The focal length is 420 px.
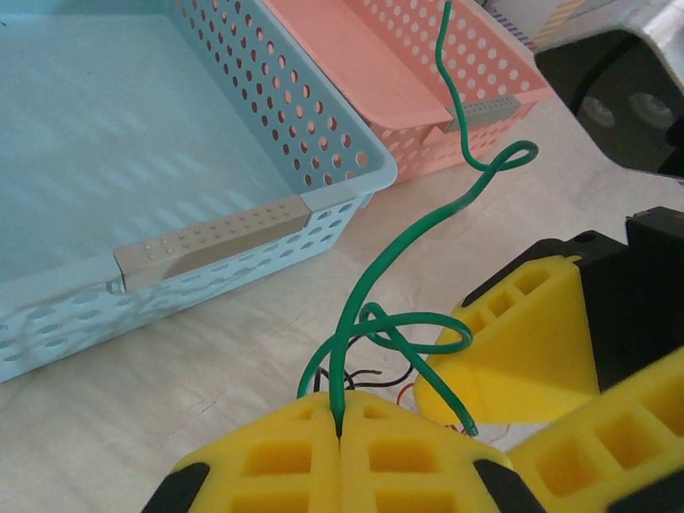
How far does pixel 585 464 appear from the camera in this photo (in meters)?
0.078

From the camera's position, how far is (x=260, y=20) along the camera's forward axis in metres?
0.269

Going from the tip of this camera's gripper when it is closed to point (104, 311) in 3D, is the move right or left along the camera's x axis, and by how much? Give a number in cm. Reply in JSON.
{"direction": "left", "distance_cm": 9.8}

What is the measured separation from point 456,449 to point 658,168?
9.0 centimetres

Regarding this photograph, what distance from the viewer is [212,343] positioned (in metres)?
0.222

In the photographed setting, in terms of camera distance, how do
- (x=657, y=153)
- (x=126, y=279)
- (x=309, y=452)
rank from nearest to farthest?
(x=309, y=452) < (x=657, y=153) < (x=126, y=279)

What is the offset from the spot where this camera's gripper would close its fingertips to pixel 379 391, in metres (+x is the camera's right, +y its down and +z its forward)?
(0.024, 0.041, 0.144)

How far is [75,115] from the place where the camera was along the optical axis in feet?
0.896

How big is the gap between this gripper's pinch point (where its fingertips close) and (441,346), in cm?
4.7

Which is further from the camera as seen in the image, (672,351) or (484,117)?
(484,117)

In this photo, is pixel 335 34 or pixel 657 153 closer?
pixel 657 153

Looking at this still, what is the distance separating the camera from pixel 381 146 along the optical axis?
0.733 feet

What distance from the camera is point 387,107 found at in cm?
39.2

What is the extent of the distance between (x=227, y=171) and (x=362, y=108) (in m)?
0.106

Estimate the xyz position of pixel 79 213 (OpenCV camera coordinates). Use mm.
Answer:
(-145, -25, 236)

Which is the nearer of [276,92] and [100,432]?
[100,432]

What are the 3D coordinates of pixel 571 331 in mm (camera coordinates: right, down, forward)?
(69, 22, 123)

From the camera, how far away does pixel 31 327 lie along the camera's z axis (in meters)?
0.156

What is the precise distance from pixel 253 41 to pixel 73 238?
17.0 cm

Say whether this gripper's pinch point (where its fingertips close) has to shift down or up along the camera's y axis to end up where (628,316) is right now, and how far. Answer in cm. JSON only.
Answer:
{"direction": "up", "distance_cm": 1.8}

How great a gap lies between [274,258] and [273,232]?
0.058m

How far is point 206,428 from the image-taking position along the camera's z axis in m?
0.199

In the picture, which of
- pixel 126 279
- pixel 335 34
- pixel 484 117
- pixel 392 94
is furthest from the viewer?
pixel 335 34

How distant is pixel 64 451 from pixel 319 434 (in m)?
0.163

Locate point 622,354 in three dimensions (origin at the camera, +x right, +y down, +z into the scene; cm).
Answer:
(8.7, 2.9, 12.6)

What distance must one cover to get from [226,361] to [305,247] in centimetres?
7.8

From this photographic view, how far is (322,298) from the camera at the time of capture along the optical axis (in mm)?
259
